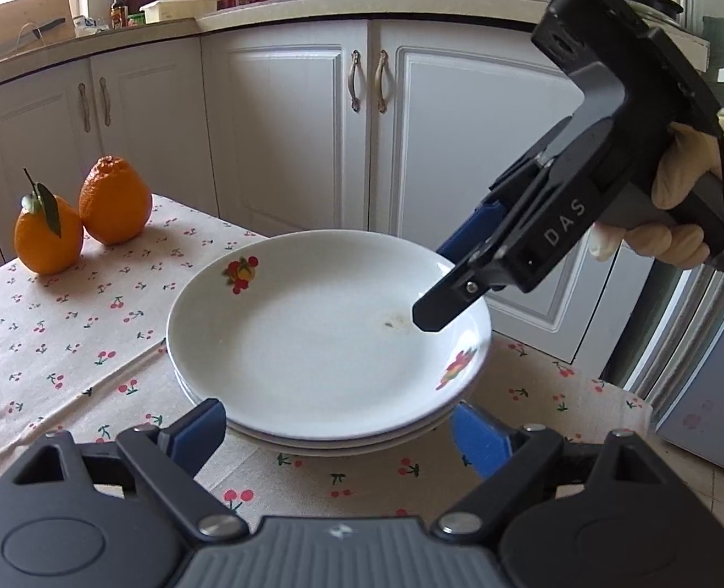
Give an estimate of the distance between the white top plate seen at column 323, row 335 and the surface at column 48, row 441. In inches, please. 7.3 inches
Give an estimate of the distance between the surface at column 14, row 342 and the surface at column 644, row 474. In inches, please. 15.3 inches
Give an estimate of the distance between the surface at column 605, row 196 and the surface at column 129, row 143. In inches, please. 47.8 inches
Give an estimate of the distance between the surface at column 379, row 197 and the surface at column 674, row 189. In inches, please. 33.0 inches
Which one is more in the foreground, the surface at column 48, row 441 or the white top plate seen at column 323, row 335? the surface at column 48, row 441
